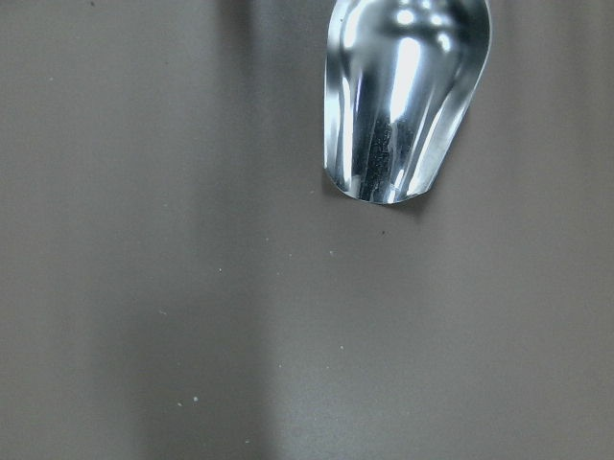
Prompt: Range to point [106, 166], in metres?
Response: 0.299

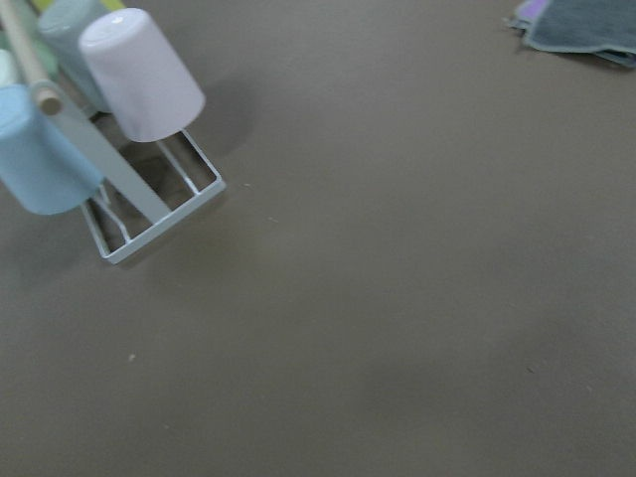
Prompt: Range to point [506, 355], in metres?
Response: 0.317

